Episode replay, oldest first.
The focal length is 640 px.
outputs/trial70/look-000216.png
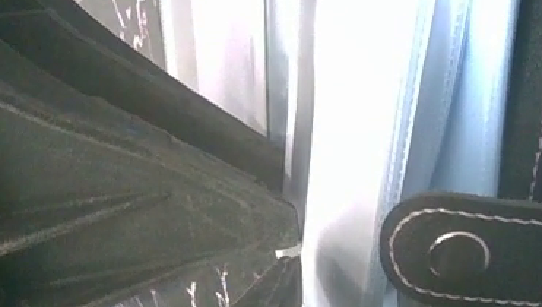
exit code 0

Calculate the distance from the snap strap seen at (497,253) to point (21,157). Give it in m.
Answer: About 0.101 metres apart.
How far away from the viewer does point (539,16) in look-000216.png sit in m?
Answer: The camera is 0.110 metres from point (539,16) in look-000216.png.
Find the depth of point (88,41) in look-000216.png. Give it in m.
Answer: Depth: 0.158 metres.
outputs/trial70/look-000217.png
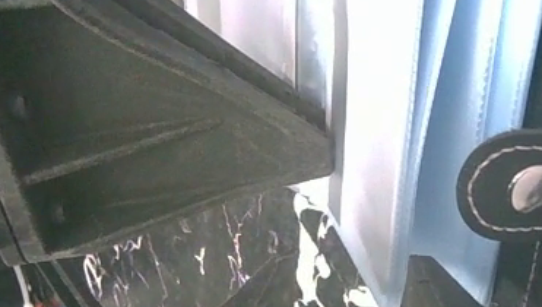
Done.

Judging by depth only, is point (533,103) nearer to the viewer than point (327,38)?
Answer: Yes.
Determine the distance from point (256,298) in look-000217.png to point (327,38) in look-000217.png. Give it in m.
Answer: Best guess: 0.077 metres.
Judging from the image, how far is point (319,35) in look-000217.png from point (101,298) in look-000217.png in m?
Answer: 0.328 metres or so.
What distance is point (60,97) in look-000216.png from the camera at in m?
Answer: It's 0.135 metres away.
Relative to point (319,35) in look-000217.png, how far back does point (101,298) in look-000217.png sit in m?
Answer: Roughly 0.275 metres farther from the camera.
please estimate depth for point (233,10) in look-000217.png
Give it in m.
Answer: Its depth is about 0.206 metres.
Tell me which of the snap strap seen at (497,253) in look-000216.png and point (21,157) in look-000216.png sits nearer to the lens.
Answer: Looks like the snap strap seen at (497,253) in look-000216.png.
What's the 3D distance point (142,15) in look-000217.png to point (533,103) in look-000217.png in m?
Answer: Estimated: 0.096 metres.
